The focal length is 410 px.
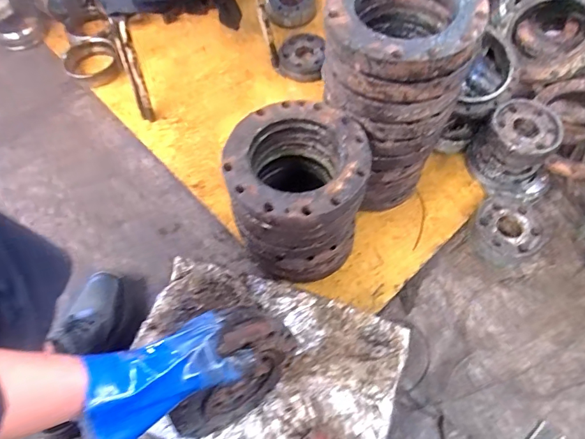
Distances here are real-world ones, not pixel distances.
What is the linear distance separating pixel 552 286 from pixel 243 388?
57.0 cm

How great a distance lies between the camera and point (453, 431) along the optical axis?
62.4cm

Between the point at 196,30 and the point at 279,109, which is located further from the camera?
the point at 196,30

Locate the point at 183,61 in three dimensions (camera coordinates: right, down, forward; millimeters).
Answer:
(-271, -393, 1008)

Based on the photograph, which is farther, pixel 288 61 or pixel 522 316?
pixel 288 61

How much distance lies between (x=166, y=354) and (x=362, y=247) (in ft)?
1.37

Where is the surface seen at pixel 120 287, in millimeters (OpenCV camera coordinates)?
(-302, 119, 710)

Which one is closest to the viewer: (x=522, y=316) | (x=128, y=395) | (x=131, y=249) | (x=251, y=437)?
(x=128, y=395)

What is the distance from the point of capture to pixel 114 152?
90.5 centimetres

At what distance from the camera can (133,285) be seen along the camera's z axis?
0.75m

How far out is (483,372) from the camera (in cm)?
66.0

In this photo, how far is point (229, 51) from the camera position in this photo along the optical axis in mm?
1023

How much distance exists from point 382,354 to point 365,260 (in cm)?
17.5

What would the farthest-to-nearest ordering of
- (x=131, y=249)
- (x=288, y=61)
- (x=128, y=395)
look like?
(x=288, y=61) → (x=131, y=249) → (x=128, y=395)

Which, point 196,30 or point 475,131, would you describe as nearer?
point 475,131

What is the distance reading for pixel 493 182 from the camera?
2.452ft

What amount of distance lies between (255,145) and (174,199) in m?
0.33

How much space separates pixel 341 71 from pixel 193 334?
39.0 centimetres

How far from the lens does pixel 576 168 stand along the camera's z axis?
2.510 ft

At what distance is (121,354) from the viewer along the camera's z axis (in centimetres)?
43.8

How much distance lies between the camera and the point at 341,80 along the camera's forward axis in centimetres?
56.0

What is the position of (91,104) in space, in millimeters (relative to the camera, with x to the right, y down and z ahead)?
(-472, -270, 951)

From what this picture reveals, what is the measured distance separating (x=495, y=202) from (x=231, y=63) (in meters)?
0.68
